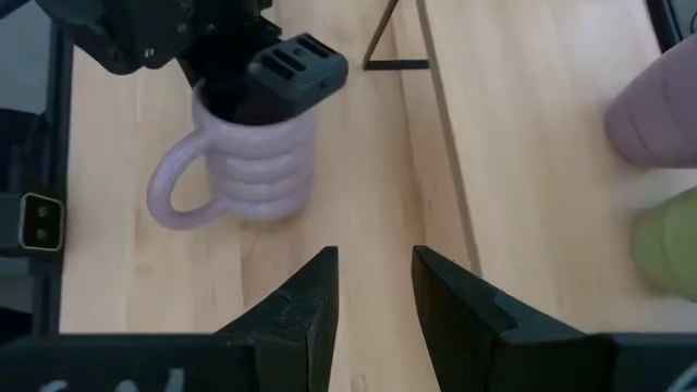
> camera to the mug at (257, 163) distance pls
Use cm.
About 23.6cm
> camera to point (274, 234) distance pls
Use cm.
About 34.4cm
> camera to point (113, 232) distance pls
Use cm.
About 31.7cm
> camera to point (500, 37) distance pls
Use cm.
About 25.8cm
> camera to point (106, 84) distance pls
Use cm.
About 34.3cm
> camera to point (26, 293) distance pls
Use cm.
About 29.4cm
